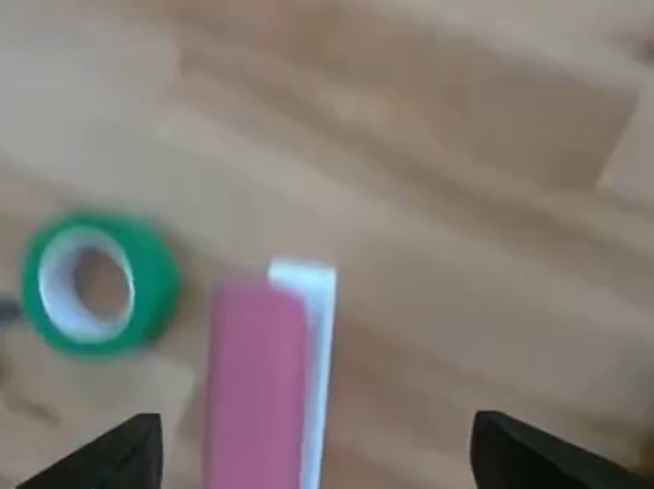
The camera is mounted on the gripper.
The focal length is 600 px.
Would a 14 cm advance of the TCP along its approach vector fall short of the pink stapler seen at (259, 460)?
no
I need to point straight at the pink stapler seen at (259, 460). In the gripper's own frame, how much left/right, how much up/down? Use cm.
left by 1.4, down by 4.8
